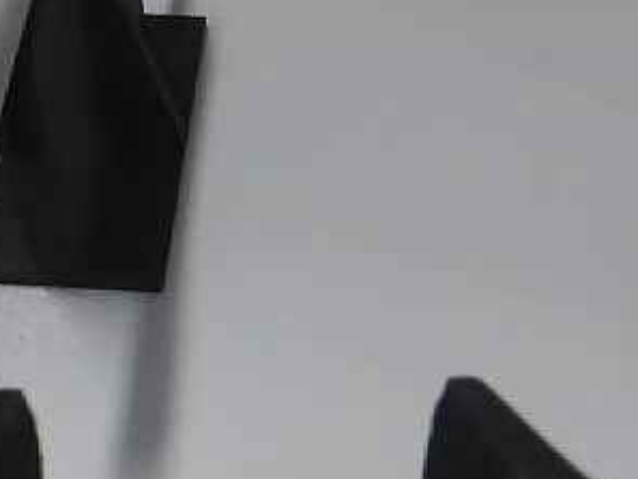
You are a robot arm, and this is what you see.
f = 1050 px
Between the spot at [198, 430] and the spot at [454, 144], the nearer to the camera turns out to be the spot at [198, 430].
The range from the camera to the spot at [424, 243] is 429 mm.
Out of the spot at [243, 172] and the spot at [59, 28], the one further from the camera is the spot at [243, 172].
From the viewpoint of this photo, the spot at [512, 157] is 457 mm away.
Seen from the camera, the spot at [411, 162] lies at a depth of 454 mm.
